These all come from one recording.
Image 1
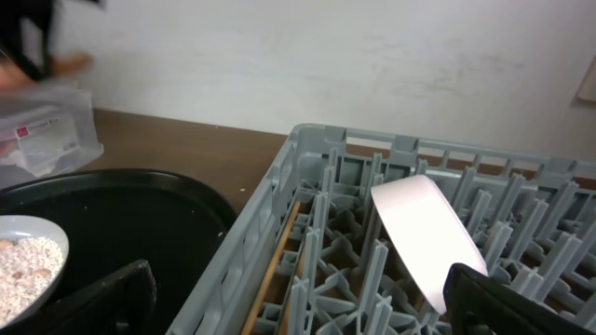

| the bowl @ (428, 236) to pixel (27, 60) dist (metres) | 0.397 |
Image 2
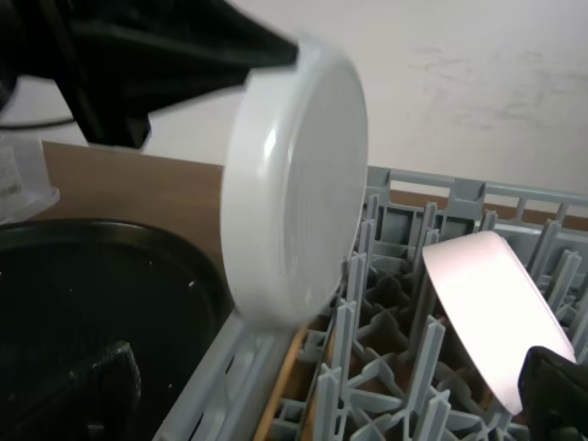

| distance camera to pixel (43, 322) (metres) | 0.352 |
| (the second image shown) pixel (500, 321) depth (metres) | 0.217 |
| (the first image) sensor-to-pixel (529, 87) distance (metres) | 0.518 |
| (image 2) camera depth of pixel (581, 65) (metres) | 0.478 |
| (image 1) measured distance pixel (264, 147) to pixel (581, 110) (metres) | 0.563 |
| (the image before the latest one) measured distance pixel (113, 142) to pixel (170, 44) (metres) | 0.230 |
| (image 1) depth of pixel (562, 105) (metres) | 0.520 |
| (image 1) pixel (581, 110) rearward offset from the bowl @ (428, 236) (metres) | 0.289 |
